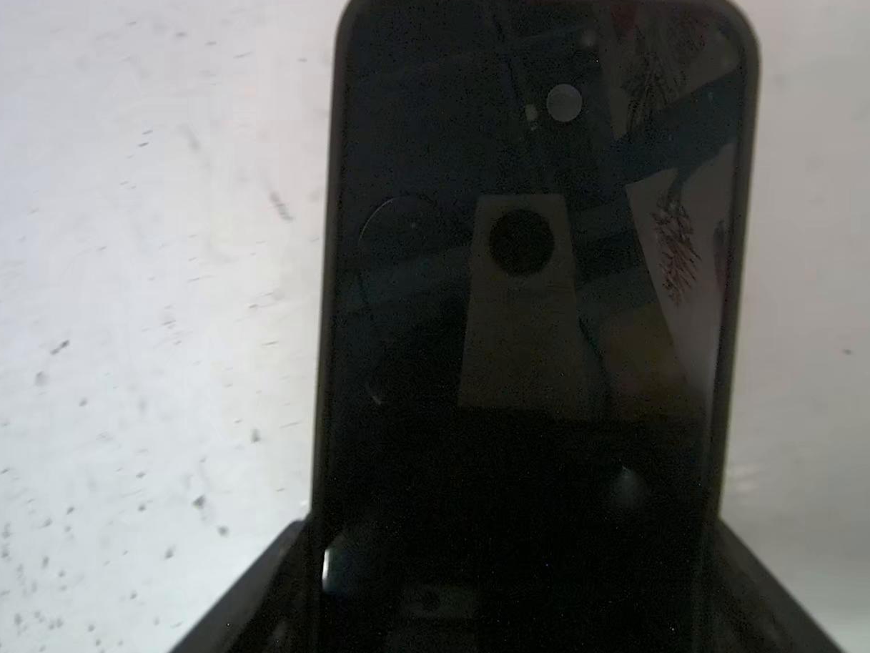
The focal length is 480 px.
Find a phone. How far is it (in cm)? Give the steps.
Pixel: (542, 109)
Edge pixels: (321, 333), (733, 356)
Apparent size = √((733 − 321)² + (356 − 333)²) = 413 px
Actual size ≈ 7.5 cm
Distance = focal length × actual size / apparent size = 480 × 7.5 / 413 = 8.7 cm
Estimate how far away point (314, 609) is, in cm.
8.8
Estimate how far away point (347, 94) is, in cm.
8.7
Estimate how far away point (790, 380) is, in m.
0.11
